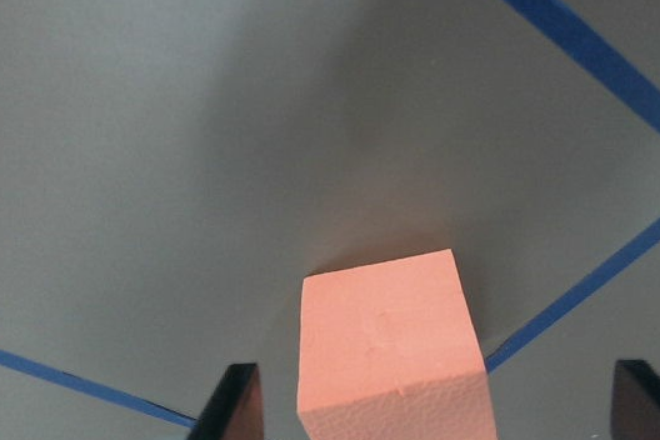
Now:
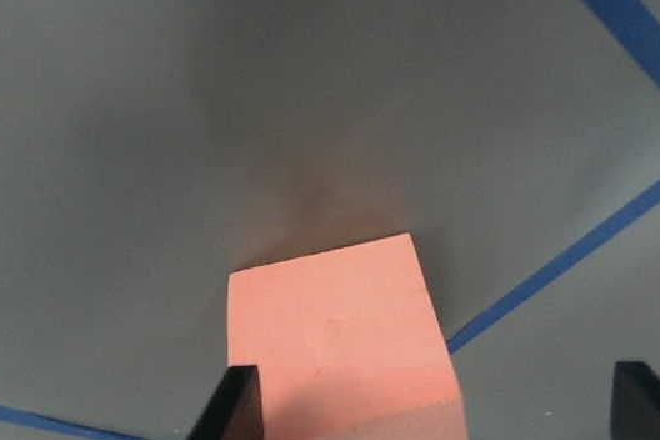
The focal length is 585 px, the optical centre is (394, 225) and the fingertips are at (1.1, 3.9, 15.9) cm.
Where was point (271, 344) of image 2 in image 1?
[335, 331]
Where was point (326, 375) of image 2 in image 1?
[377, 353]
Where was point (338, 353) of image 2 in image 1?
[387, 337]
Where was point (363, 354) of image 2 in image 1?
[407, 338]
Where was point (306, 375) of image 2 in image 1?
[361, 353]
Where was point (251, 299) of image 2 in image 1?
[320, 297]
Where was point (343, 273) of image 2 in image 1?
[395, 278]
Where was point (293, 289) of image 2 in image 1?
[353, 289]
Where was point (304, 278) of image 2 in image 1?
[363, 281]
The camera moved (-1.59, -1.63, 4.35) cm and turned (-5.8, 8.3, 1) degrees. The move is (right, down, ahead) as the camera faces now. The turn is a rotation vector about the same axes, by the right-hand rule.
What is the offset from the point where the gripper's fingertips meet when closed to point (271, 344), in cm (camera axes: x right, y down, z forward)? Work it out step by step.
In image 1: (335, 331)
Lens distortion: small
Corrected for the turn = (335, 331) rotated by (5.8, -8.3, -1) degrees = (250, 274)
Parallax in y = 274 − 344 = -70 px
Pixels from centre = 274 − 225 = 49 px
Depth = (focal length × move down − pixels from centre × move ahead) ÷ parallax = (585 × (-1.63) − 49 × 4.35) ÷ (-70) = (-953.55 − 213.15) ÷ (-70) = -1166.7 ÷ (-70) = 16.7 cm
Right of the camera = (x − centre x) × depth ÷ focal length = (271 − 394) × 16.7 ÷ 585 = -3.5 cm
Down from the camera = (y − centre y) × depth ÷ focal length = (344 − 225) × 16.7 ÷ 585 = 3.4 cm
From the fingertips = (right, down, depth) − fingertips = (-3.5, 3.4, 16.7) − (1.1, 3.9, 15.9) = (-4.6, -0.5, 0.8) cm
Is that point where the fingertips would close? maybe
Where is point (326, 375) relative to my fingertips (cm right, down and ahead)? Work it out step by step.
In image 1: (377, 353)
Lens distortion: small
Corrected for the turn = (377, 353) rotated by (5.8, -8.3, -1) degrees = (294, 294)
Parallax in y = 294 − 375 = -81 px
Pixels from centre = 294 − 225 = 69 px
Depth = (focal length × move down − pixels from centre × move ahead) ÷ parallax = (585 × (-1.63) − 69 × 4.35) ÷ (-81) = (-953.55 − 300.15) ÷ (-81) = -1253.7 ÷ (-81) = 15.5 cm
Right of the camera = (x − centre x) × depth ÷ focal length = (326 − 394) × 15.5 ÷ 585 = -1.8 cm
Down from the camera = (y − centre y) × depth ÷ focal length = (375 − 225) × 15.5 ÷ 585 = 4.0 cm
From the fingertips = (right, down, depth) − fingertips = (-1.8, 4.0, 15.5) − (1.1, 3.9, 15.9) = (-2.9, 0.1, -0.4) cm
Is that point where the fingertips would close? maybe
